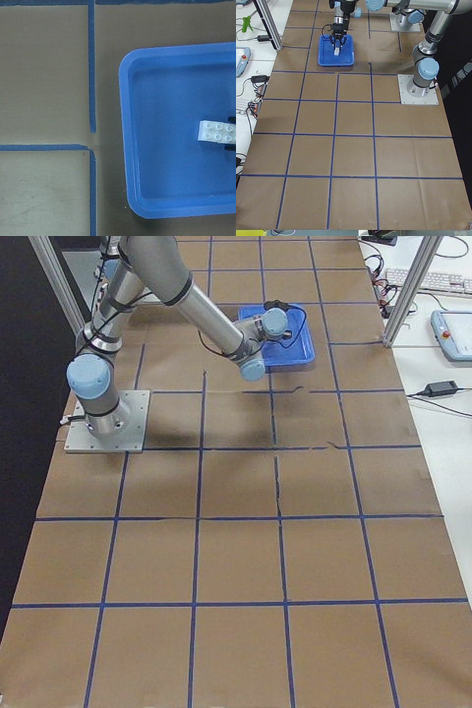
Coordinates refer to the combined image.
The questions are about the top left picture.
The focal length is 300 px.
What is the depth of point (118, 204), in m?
0.492
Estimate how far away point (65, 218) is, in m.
0.494
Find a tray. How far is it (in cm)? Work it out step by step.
Location: (173, 87)
Edge pixels: (206, 44), (217, 214)
Size in the image = sqrt((217 - 206)^2 + (214 - 44)^2) = 170 px
True size: about 25.9 cm
Distance = focal length * true size / size in the image = 300 * 25.9 / 170 = 45.7 cm
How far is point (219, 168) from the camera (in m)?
0.487
